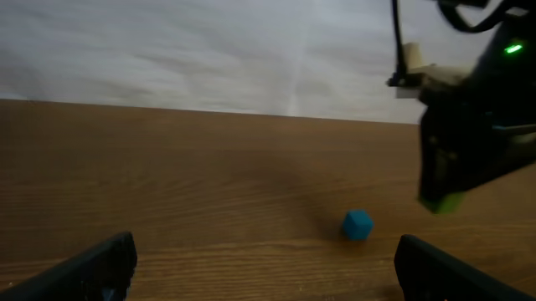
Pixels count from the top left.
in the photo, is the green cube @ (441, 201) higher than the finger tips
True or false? True.
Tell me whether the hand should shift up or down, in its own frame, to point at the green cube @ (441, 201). Shift down.
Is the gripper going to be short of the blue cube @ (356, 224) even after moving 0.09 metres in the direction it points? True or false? true
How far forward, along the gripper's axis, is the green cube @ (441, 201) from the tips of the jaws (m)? About 0.14 metres, forward only.
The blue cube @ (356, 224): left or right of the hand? Right, no doubt.
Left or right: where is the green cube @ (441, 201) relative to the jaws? Right for the green cube @ (441, 201).
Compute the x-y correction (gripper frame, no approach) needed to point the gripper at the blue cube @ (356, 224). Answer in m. It's 0.11 metres to the right and 0.16 metres down in the gripper's frame.
